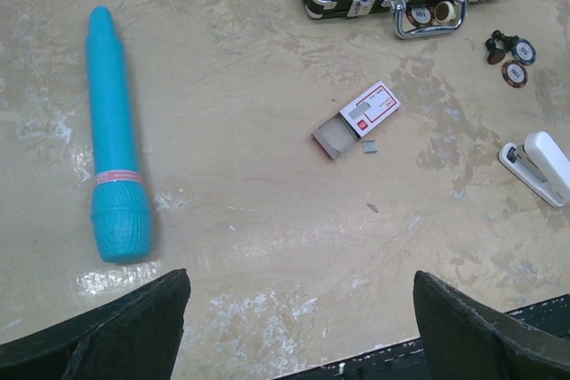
### In this image, is the blue pen less than 10 cm from the tips of the fingers?
[A] Yes
[B] No
B

### How far would the fingers have to move in a straight line to touch the stapler at (533, 159)?
[A] 151.4 cm
[B] 76.4 cm
[C] 38.5 cm
C

